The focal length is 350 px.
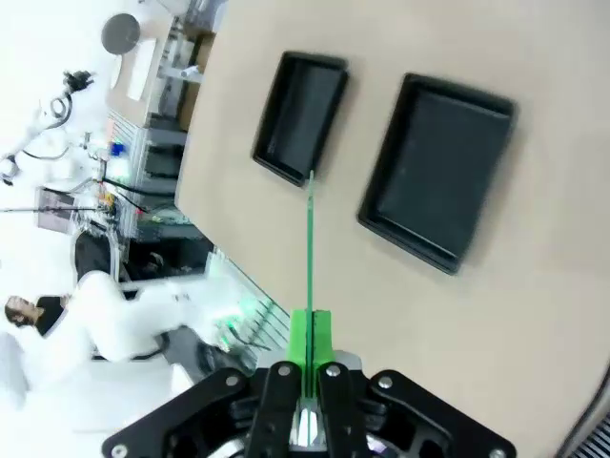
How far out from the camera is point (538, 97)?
0.889ft

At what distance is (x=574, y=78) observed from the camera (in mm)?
239

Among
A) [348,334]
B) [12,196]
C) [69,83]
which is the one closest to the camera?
[348,334]

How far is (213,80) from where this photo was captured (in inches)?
27.68

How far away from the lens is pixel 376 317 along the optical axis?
424mm

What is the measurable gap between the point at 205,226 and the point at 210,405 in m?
0.67

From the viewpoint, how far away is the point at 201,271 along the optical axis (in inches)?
96.08

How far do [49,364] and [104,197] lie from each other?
142.8 centimetres

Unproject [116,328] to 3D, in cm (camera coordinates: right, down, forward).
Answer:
(-39.1, 18.9, 61.7)

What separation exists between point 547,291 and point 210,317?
73.5 centimetres

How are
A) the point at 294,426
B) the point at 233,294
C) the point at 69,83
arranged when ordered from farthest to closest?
the point at 69,83 > the point at 233,294 > the point at 294,426

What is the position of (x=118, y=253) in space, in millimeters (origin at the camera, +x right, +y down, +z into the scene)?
(-1021, 86, 1678)

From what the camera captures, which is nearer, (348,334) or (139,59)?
(348,334)

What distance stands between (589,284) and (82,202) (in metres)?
2.85

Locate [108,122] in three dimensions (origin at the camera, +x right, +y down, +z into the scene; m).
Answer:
(-1.408, -0.822, 2.063)

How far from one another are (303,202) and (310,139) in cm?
9.6

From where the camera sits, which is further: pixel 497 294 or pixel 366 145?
pixel 366 145

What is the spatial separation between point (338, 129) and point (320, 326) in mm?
380

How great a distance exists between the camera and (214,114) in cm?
69.6

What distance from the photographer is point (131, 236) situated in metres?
1.74

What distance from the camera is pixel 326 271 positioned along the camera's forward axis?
485mm

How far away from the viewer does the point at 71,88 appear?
134.5 cm

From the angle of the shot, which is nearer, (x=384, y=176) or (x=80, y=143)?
(x=384, y=176)
